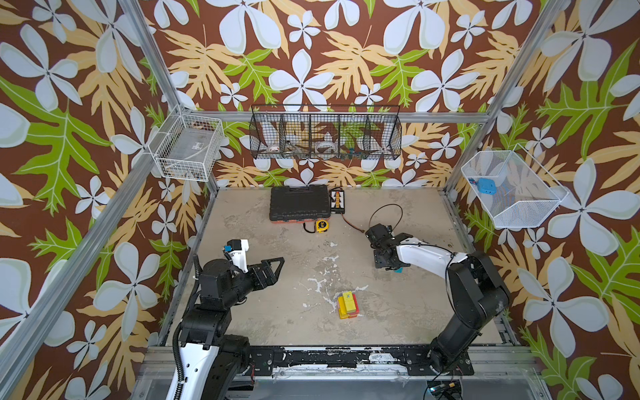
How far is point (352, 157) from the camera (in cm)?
95.2
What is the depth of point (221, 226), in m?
1.10
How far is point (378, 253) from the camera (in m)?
0.87
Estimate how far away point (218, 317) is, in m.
0.51
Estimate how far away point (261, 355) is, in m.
0.76
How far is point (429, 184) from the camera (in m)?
1.26
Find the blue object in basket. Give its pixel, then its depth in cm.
(485, 186), 87.0 cm
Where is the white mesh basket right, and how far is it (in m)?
(504, 184), 0.883 m
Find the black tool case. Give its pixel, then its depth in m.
(300, 203), 1.133 m
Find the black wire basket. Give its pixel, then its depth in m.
(361, 132), 0.982 m
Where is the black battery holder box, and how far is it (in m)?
(337, 197), 1.168 m
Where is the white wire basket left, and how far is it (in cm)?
(190, 145), 87.9 cm
